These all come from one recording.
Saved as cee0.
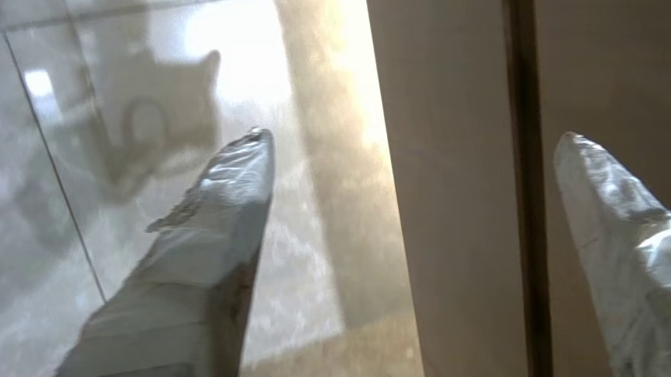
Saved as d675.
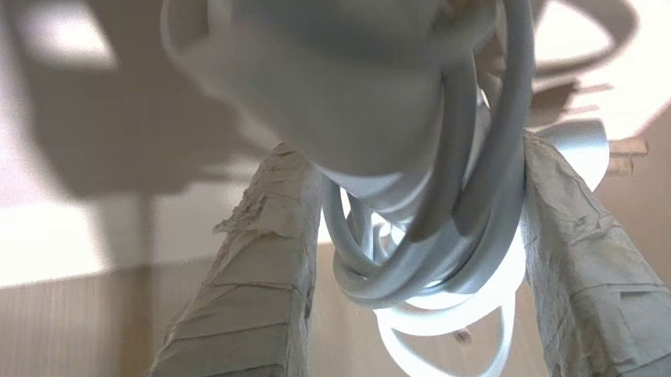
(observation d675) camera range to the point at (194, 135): 15 centimeters.
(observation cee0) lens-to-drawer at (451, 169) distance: 40 centimeters.
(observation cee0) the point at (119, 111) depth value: 71 centimeters.
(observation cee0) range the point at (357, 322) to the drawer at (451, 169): 55 centimeters.
